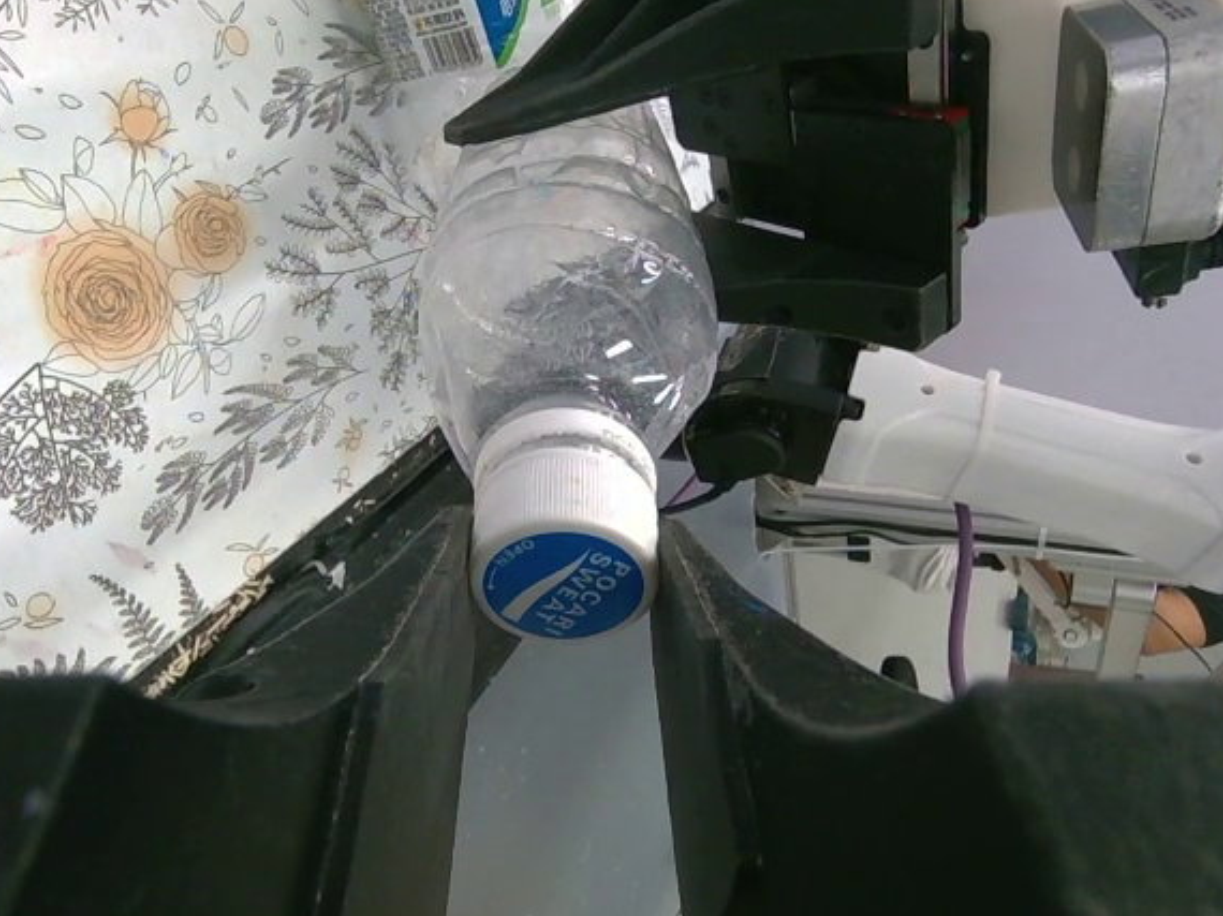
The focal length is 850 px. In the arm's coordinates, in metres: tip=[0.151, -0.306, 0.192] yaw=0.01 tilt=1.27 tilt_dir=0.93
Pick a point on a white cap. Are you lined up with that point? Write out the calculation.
White cap: at (563, 533)
Spot straight below the gripper: (20, 489)
Gap right in the image ~ -0.024 m, after correcting for the viewing angle (in raw pixels, the point is right of the landing spot)
Gap up in the image ~ 0.003 m
Image right, in the arm's axes = (cos(yaw), sin(yaw)) = (cos(0.01), sin(0.01)) = (1.000, 0.010)
Image up, in the arm's axes = (-sin(yaw), cos(yaw)) = (-0.010, 1.000)
Move = gap right * image right + gap up * image up = -0.024 * (1.000, 0.010) + 0.003 * (-0.010, 1.000) = (-0.024, 0.003) m
New position = tip + move = (0.151, -0.306) + (-0.024, 0.003) = (0.127, -0.303) m
Distance to move = sqrt((-0.024)**2 + 0.003**2) = 0.024 m
Lined up (within 0.02 m)? 0.024 >= 0.02, so no
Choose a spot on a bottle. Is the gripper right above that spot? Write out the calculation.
Bottle: at (569, 322)
Spot straight below the gripper: (20, 489)
Gap right in the image ~ 0.008 m
Gap up in the image ~ 0.038 m
Image right, in the arm's axes = (cos(yaw), sin(yaw)) = (cos(0.01), sin(0.01)) = (1.000, 0.010)
Image up, in the arm's axes = (-sin(yaw), cos(yaw)) = (-0.010, 1.000)
Move = gap right * image right + gap up * image up = 0.008 * (1.000, 0.010) + 0.038 * (-0.010, 1.000) = (0.008, 0.038) m
New position = tip + move = (0.151, -0.306) + (0.008, 0.038) = (0.159, -0.268) m
Distance to move = sqrt(0.008**2 + 0.038**2) = 0.039 m
Lined up (within 0.02 m)? 0.039 >= 0.02, so no
